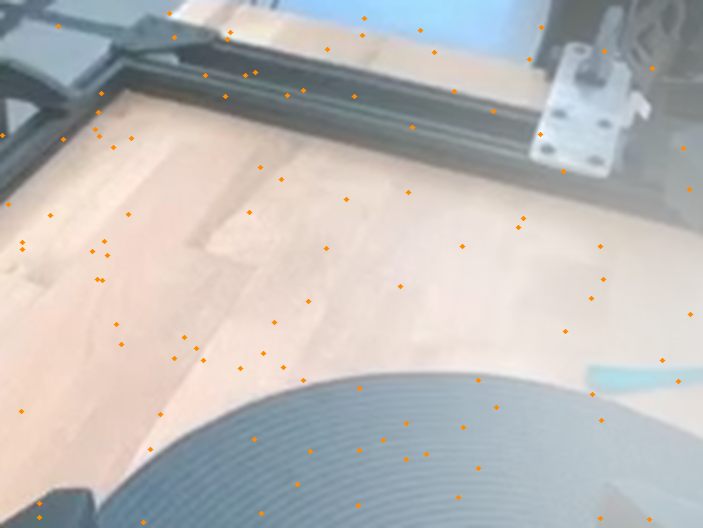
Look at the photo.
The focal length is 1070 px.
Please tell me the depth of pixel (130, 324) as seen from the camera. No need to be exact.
0.54 metres.
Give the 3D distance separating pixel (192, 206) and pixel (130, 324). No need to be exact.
0.12 metres.
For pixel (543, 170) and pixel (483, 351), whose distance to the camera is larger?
Pixel (543, 170).
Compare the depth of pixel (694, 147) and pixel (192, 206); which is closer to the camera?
Pixel (694, 147).
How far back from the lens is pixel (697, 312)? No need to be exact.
0.61 metres.
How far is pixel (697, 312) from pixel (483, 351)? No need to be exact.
0.13 metres.
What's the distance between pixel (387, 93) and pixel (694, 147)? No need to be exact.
0.29 metres.
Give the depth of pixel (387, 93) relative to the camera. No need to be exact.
0.75 metres.
